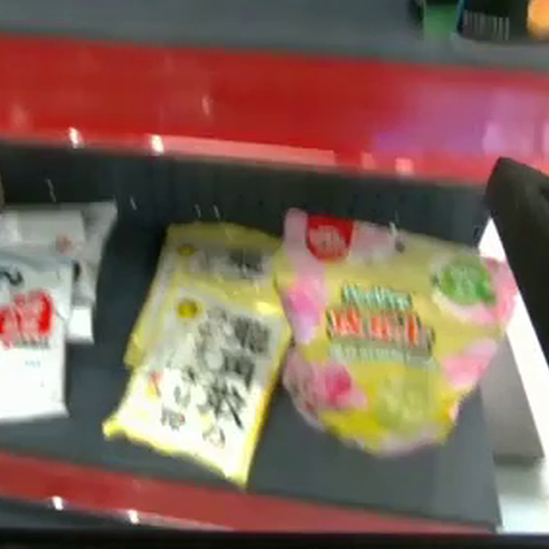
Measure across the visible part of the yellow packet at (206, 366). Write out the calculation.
True span ≈ 16.2 cm
Opposite edges: (175, 453), (231, 301)
Span in pixels = √((231 − 175)² + (453 − 301)²) = 162 px
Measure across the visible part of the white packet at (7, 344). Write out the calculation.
True span ≈ 17.2 cm
Opposite edges: (3, 420), (13, 251)
Span in pixels = √((13 − 3)² + (420 − 251)²) = 169 px
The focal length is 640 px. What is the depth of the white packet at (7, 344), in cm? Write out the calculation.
Distance from the camera = focal length × true span ÷ span in pixels = 640 × 17.2 ÷ 169 = 65.1 cm
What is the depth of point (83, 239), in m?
0.69
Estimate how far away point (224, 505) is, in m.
0.55
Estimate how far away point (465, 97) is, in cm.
22.4
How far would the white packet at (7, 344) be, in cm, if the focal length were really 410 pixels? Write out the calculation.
Distance from the camera = focal length × true span ÷ span in pixels = 410 × 17.2 ÷ 169 = 41.7 cm
